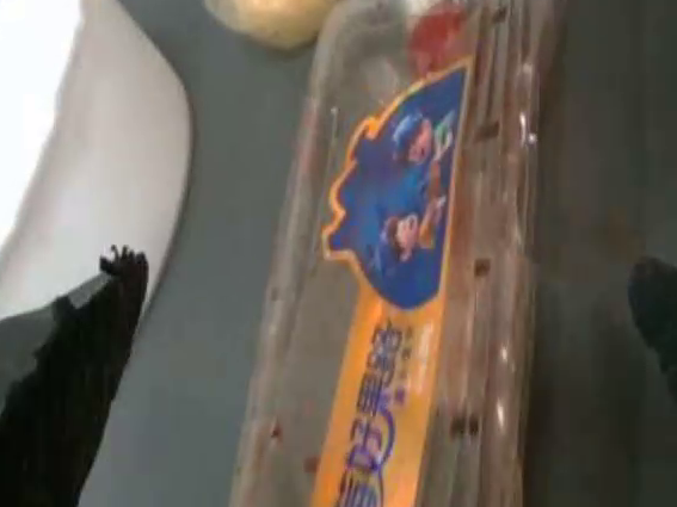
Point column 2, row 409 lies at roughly 2.9 inches from the camera.
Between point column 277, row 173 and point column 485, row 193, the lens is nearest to point column 485, row 193.
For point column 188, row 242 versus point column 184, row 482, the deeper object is point column 188, row 242.
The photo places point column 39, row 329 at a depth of 3.5 inches.
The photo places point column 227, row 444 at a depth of 9.9 inches.
